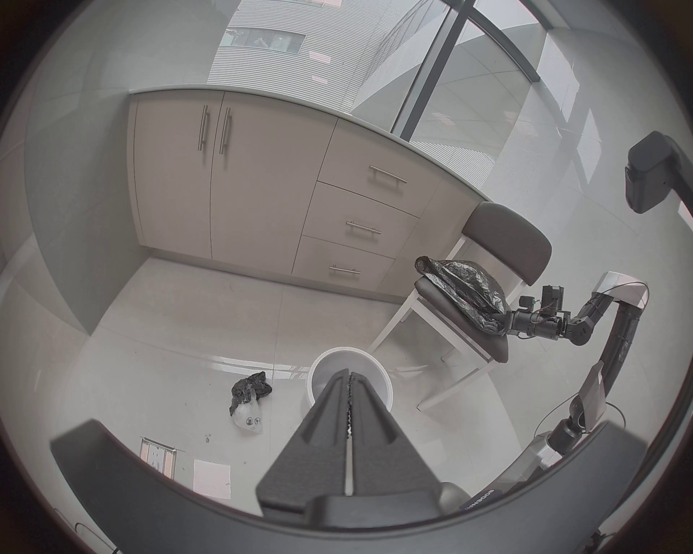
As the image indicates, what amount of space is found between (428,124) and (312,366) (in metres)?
1.330

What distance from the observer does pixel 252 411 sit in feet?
1.430

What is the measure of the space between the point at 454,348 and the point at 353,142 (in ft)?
3.477

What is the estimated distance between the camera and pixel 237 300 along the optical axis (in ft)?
2.508

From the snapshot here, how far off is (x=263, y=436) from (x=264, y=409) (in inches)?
3.40

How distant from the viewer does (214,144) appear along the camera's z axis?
451 mm

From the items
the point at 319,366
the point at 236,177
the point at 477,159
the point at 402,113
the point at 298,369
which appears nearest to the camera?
the point at 319,366

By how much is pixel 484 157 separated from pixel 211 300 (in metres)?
1.841

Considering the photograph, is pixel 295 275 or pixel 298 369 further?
pixel 295 275

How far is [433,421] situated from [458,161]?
4.921 ft

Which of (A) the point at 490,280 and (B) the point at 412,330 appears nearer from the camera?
(A) the point at 490,280

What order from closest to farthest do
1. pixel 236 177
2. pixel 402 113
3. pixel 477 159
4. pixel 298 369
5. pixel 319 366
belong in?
pixel 319 366, pixel 236 177, pixel 298 369, pixel 402 113, pixel 477 159

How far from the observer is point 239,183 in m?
0.555

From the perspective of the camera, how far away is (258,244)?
2.382ft

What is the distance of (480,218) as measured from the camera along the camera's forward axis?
25.91 inches

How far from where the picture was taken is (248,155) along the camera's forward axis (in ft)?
1.646

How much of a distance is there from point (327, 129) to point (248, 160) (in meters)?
0.276

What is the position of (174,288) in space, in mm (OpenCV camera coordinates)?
(-773, 48, 659)

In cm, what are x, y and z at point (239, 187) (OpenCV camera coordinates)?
(-37.5, -31.7, 56.6)

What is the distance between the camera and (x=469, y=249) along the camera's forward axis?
2.907ft

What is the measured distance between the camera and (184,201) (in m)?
0.544

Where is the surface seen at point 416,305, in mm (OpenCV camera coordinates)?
(229, 90, 585)
